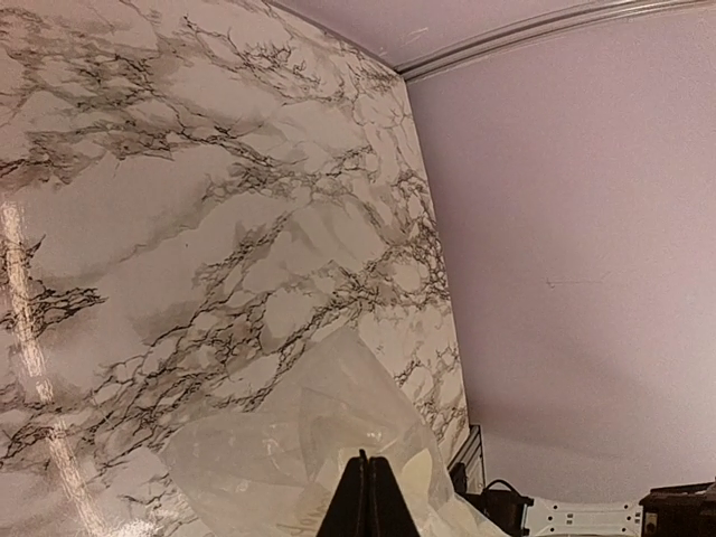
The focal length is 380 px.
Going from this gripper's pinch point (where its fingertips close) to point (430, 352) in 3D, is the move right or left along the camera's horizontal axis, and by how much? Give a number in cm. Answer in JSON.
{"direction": "right", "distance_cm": 10.0}

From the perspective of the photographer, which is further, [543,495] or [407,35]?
[543,495]

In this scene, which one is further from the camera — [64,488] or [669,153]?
[669,153]

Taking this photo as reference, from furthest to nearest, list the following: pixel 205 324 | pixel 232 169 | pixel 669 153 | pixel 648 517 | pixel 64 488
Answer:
1. pixel 669 153
2. pixel 648 517
3. pixel 232 169
4. pixel 205 324
5. pixel 64 488

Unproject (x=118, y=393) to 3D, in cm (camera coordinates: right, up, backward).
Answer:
(-16.1, -7.6, -20.2)

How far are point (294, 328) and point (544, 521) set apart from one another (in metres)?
0.44

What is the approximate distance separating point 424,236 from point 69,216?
510 millimetres

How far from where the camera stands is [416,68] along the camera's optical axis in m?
0.65

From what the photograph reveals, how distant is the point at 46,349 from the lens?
6.60 inches

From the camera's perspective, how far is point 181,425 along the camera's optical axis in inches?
9.31

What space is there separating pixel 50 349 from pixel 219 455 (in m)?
0.15

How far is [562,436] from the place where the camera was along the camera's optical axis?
0.61 metres

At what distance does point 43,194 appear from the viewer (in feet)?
0.57

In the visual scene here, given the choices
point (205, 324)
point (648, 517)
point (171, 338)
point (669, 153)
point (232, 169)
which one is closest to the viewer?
point (171, 338)

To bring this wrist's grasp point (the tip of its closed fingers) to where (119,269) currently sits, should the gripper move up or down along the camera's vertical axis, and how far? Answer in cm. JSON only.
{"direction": "up", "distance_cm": 5.8}

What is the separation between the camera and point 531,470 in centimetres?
64.9

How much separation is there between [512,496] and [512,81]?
686mm

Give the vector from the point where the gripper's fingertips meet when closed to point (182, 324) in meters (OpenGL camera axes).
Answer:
(-0.134, 0.017, -0.160)

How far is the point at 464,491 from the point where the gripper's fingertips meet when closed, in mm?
641

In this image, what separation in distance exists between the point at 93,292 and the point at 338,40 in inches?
18.48

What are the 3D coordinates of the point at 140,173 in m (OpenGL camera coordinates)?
(-0.164, 0.074, -0.235)

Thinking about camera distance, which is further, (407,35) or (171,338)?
(407,35)

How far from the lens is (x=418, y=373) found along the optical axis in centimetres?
53.3

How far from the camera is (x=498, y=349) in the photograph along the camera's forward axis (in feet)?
2.18

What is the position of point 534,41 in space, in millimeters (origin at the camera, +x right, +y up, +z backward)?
(305, 421, -543)

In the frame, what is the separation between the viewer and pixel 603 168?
52.3cm

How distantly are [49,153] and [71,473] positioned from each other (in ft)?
0.67
